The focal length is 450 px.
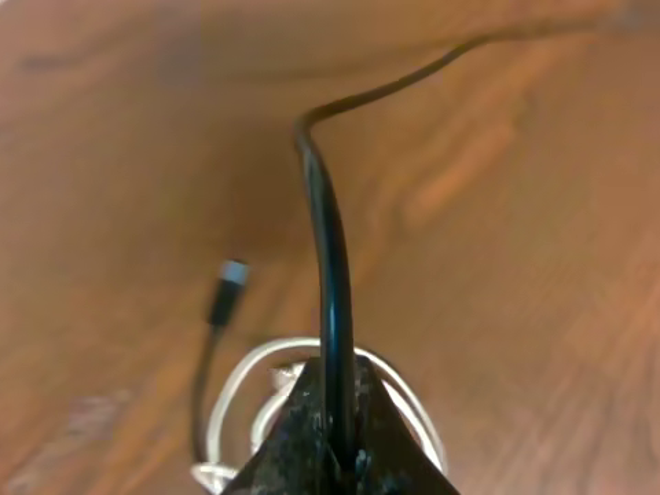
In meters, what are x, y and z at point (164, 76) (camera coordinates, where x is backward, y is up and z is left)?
(-0.307, 0.119, 0.115)

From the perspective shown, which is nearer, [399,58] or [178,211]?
[178,211]

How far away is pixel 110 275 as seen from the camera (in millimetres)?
271

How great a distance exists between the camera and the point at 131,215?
281 millimetres

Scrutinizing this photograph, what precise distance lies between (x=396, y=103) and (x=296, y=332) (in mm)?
160

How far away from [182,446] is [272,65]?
246mm

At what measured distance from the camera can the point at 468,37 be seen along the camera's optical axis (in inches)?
11.91

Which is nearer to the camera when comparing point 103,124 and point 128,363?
point 128,363

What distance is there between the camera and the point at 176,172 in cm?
28.7

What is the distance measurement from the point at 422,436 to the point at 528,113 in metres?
0.208

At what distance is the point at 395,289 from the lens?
0.260 metres

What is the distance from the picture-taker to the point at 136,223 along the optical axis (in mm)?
279

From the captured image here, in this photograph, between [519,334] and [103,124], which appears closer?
[519,334]

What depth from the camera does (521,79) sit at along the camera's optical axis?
293 millimetres

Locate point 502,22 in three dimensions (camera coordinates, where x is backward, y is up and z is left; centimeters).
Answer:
(-30.5, 15.5, -11.9)

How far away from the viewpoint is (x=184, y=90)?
303 millimetres

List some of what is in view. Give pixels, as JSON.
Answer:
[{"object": "coiled white cable", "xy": [259, 349]}]

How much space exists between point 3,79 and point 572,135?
0.390 m
